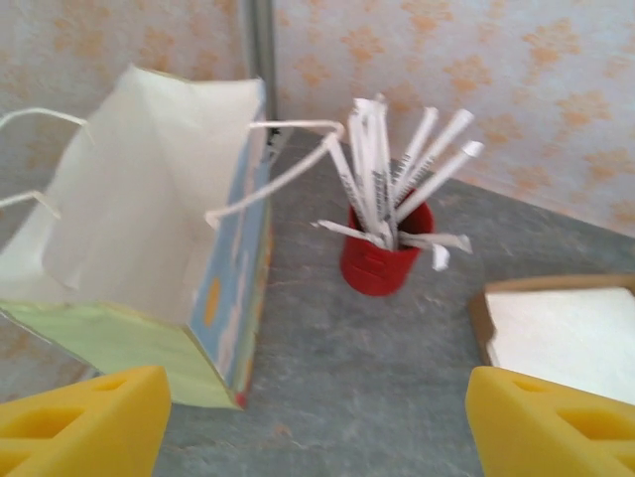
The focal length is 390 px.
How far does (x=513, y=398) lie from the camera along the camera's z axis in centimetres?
7.4

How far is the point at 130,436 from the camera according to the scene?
0.252 ft

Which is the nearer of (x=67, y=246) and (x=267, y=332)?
(x=67, y=246)

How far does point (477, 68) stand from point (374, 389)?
40.9 cm

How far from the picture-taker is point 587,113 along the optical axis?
471 millimetres

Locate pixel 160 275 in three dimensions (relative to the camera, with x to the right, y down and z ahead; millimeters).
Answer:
(-166, 40, 424)

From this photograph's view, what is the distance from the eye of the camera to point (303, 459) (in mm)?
402

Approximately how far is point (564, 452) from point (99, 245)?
1.010 ft

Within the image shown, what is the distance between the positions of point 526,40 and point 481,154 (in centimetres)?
17.0

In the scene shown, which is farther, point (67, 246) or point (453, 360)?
point (453, 360)

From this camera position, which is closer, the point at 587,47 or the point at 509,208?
the point at 587,47

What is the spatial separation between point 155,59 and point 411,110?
0.351m

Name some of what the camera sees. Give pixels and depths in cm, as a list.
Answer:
- paper bag [150,258]: 39.0 cm

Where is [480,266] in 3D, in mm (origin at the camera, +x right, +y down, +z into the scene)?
(230, 37, 533)

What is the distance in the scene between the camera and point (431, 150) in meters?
0.420

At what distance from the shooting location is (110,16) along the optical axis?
13.14 inches

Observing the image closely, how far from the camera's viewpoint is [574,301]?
0.476 metres

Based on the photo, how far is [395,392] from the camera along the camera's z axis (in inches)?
17.37
